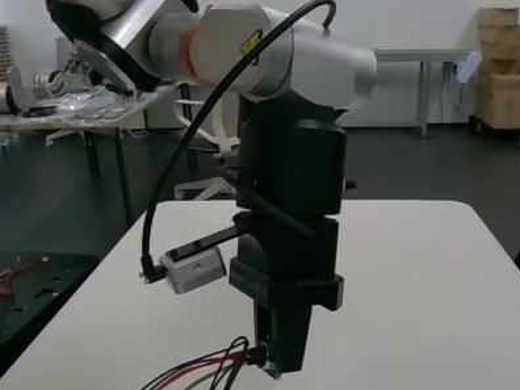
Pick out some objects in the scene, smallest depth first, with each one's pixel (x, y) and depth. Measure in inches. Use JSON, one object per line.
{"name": "cardboard box", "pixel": [486, 16], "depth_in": 189.8}
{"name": "grey metal table", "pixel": [426, 59], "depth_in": 198.5}

